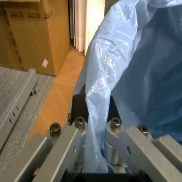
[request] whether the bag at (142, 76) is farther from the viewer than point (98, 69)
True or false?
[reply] true
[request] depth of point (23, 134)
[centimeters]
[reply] The depth is 57.1 centimeters.
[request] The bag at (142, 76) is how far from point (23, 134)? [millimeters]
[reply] 579 millimeters
